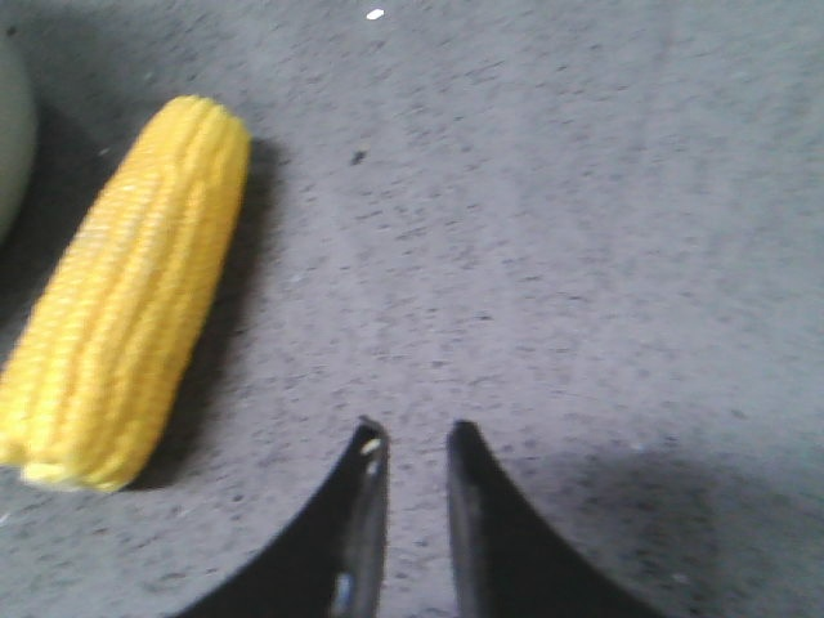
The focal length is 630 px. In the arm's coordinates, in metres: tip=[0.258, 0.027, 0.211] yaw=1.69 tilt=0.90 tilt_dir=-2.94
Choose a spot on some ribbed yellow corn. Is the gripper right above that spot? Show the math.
Ribbed yellow corn: at (98, 361)
Spot straight below the gripper: (454, 553)
Gap right in the picture ≈ -0.103 m
Gap up in the picture ≈ 0.052 m
Picture right, in the arm's axes = (cos(yaw), sin(yaw)) = (cos(1.69), sin(1.69)) = (-0.119, 0.993)
Picture up, in the arm's axes = (-sin(yaw), cos(yaw)) = (-0.993, -0.119)
Move = gap right × picture right + gap up × picture up = -0.103 × (-0.119, 0.993) + 0.052 × (-0.993, -0.119) = (-0.039, -0.108) m
Goal = tip + move = (0.258, 0.027) + (-0.039, -0.108) = (0.219, -0.081) m
Distance to move = √((-0.039)² + (-0.108)²) = 0.115 m
Lined up (within 0.02 m)? 0.115 ≥ 0.02, so no
